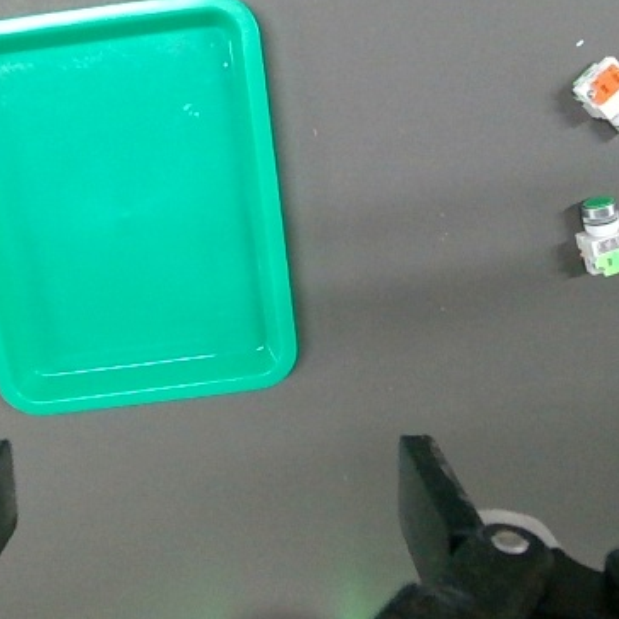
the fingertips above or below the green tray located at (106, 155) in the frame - below
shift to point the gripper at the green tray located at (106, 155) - left 110 mm and up 91 mm
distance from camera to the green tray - 550 mm
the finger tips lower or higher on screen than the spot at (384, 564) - higher
